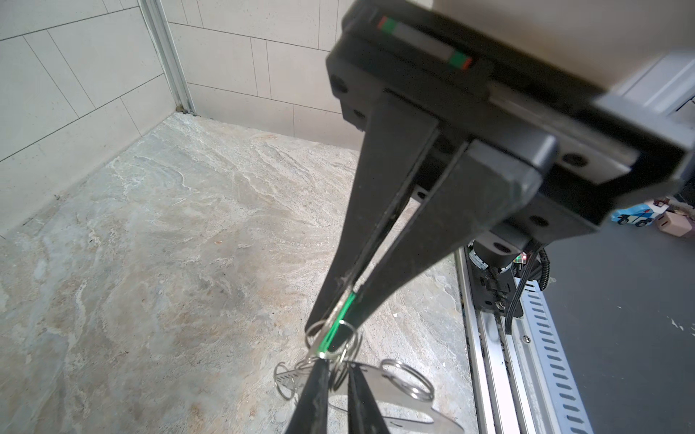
Assess if the spot at pixel (186, 85) is at a larger distance from the camera than the spot at pixel (614, 249). Reply YES or NO.
YES
Depth comparison between the spot at pixel (54, 34) and the spot at pixel (525, 80): which is farther?
spot at pixel (54, 34)
What distance is there between the spot at pixel (428, 68) and the spot at pixel (525, 80)? [mm] Number only.
26
